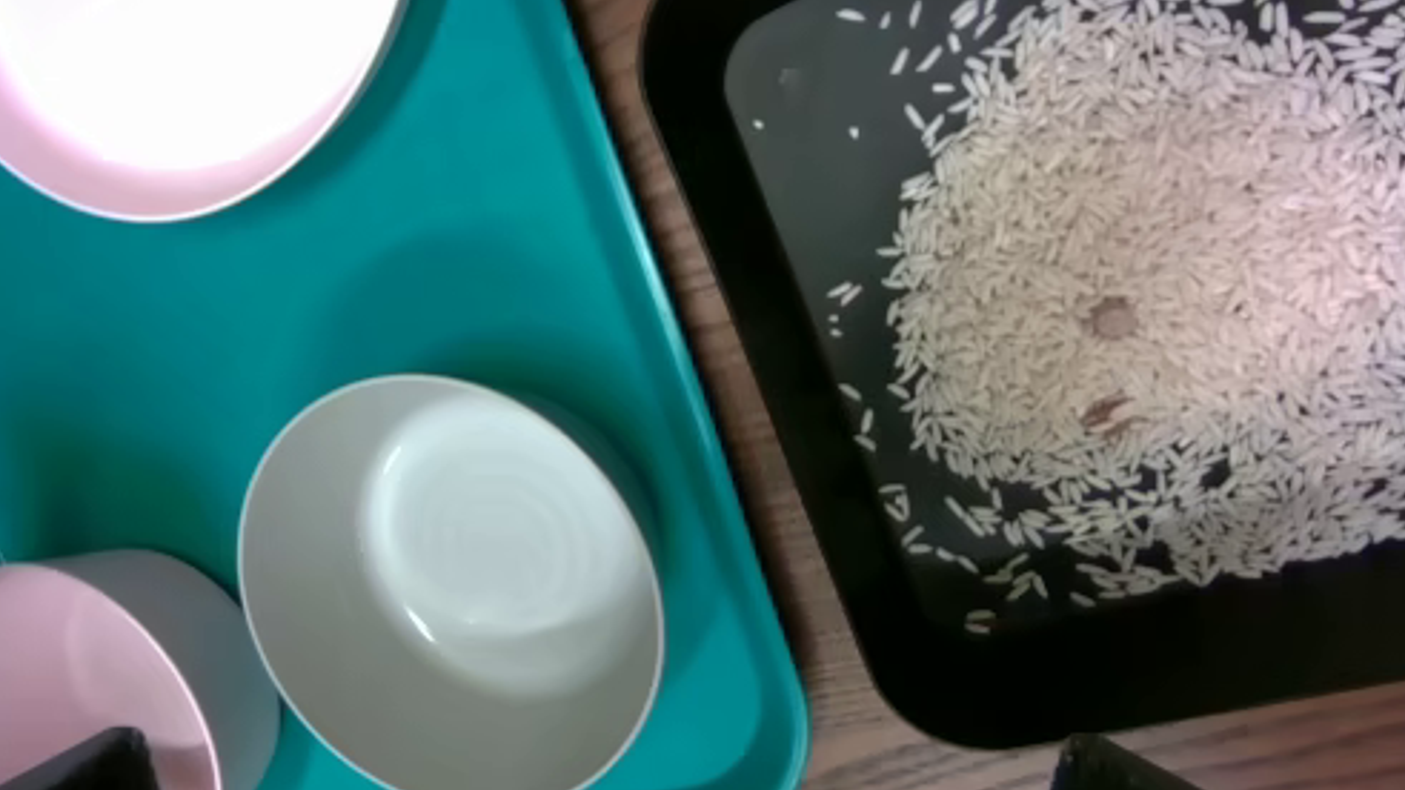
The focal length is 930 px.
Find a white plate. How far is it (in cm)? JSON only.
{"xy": [153, 61], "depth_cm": 27.3}
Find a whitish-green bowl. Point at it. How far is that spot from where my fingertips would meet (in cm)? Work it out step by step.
Where the fingertips would meet: at (596, 783), depth ≈ 9.5 cm
Whitish-green bowl: at (450, 591), depth ≈ 28.9 cm
Forward = object depth - fingertip depth = 28.9 - 9.5 = 19.4 cm
Right of the fingertips ≈ -4.6 cm
Down from the fingertips ≈ 1.1 cm
Straight-line distance = √(forward² + right² + down²) = √(19.4² + (-4.6)² + 1.1²) = 20.0 cm
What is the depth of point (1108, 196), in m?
0.206
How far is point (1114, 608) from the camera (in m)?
0.230
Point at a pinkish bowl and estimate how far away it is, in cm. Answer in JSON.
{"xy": [67, 711], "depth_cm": 34.8}
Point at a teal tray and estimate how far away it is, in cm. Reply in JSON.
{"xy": [679, 508], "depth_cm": 26.0}
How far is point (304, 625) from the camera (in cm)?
27.0
